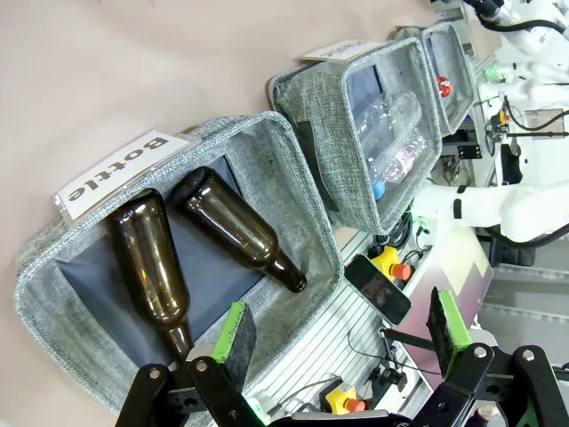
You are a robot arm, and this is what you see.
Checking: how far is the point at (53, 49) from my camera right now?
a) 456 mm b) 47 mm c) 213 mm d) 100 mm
c) 213 mm
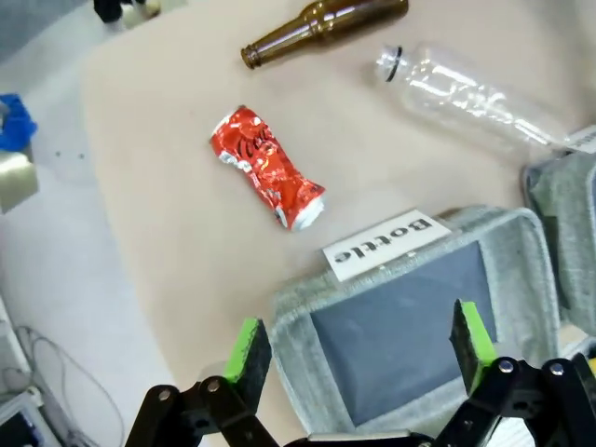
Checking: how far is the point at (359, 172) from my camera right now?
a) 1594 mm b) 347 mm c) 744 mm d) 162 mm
b) 347 mm
